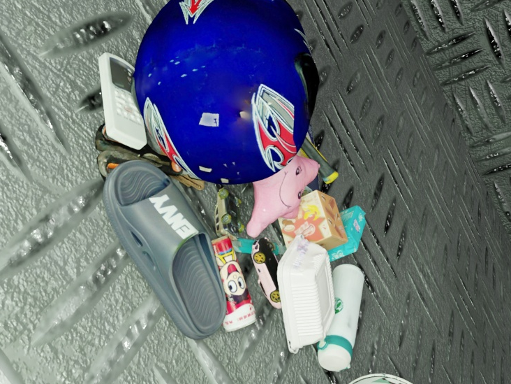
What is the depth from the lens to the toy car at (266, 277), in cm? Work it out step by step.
Edges: (260, 238), (275, 308)
Real size across the view ≈ 12.0 cm
Size in pixels = √((275 - 260)² + (308 - 238)²) = 72 px
Focal length ≈ 640 px
Distance = focal length · real size / size in pixels = 640 · 12.0 / 72 = 106.7 cm
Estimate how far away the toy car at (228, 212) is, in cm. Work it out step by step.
Edges: (222, 185), (222, 235)
Real size across the view ≈ 8.0 cm
Size in pixels = 235 - 185 = 50 px
Distance = focal length · real size / size in pixels = 640 · 8.0 / 50 = 102.4 cm
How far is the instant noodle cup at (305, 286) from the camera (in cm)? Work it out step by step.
Edges: (299, 234), (312, 344)
Real size across the view ≈ 18.8 cm
Size in pixels = √((312 - 299)² + (344 - 234)²) = 111 px
Distance = focal length · real size / size in pixels = 640 · 18.8 / 111 = 108.4 cm
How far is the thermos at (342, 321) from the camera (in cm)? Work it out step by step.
Edges: (352, 264), (330, 371)
Real size across the view ≈ 20.6 cm
Size in pixels = √((352 - 330)² + (371 - 264)²) = 109 px
Distance = focal length · real size / size in pixels = 640 · 20.6 / 109 = 121.0 cm
